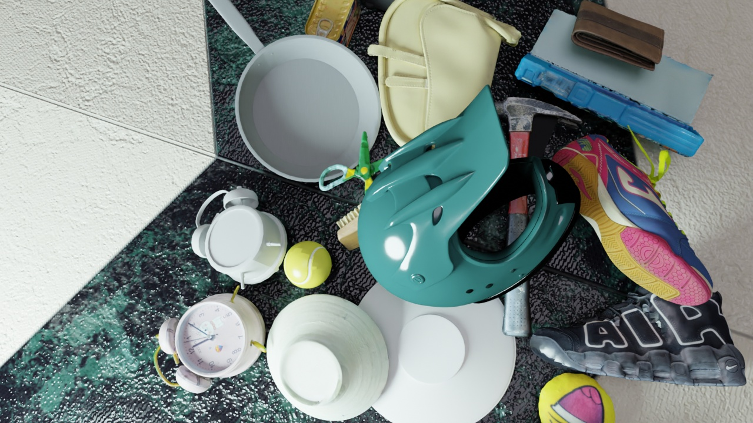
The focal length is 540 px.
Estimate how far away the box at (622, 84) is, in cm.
74.1
